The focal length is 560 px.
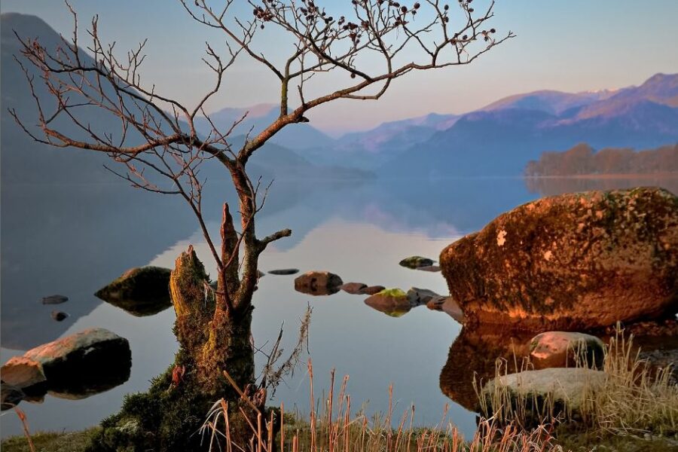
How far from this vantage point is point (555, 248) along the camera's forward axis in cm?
1452

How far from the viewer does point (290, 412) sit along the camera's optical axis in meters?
10.3

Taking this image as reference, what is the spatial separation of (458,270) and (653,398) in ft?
26.5

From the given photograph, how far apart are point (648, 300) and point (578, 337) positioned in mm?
3651

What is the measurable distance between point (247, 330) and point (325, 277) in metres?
17.0

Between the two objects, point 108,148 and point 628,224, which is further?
point 628,224

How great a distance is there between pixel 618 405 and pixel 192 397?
6031mm

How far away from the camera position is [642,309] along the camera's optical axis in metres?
14.0

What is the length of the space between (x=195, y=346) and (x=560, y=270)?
10.7 metres

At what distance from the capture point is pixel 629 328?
46.8 ft

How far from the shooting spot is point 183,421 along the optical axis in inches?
253

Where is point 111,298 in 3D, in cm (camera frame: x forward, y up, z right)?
(2383, -307, -963)

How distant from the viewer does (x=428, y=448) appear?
4793mm

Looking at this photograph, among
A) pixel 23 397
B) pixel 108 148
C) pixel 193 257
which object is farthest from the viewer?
pixel 23 397

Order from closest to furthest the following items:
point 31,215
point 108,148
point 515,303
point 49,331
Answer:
point 108,148 < point 515,303 < point 49,331 < point 31,215

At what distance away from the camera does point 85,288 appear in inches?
1057

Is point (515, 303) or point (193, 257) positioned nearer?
point (193, 257)

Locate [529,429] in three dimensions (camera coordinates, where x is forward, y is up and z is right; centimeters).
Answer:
(865, -312, 292)

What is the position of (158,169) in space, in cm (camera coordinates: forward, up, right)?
(452, 45, -145)

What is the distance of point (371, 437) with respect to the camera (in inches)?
198

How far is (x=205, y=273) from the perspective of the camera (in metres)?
7.26

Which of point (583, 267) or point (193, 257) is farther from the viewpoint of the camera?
point (583, 267)

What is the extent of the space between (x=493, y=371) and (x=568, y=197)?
17.1 ft
